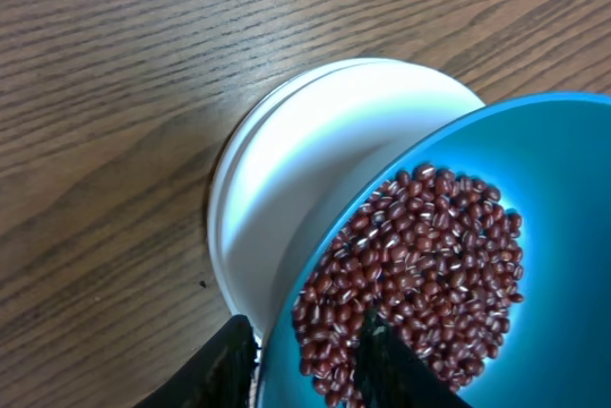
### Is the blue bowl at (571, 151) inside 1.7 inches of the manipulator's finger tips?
No

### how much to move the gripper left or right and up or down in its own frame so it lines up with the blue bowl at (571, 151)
Right 3.5 inches, up 1.4 inches

